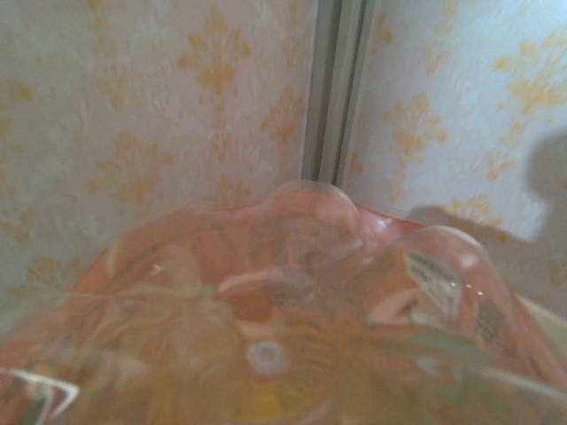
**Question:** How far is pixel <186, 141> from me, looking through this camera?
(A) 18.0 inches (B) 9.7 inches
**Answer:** B

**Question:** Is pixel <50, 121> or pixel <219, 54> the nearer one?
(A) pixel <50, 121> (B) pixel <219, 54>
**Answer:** A

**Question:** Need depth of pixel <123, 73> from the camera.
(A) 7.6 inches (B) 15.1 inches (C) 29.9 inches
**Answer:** A

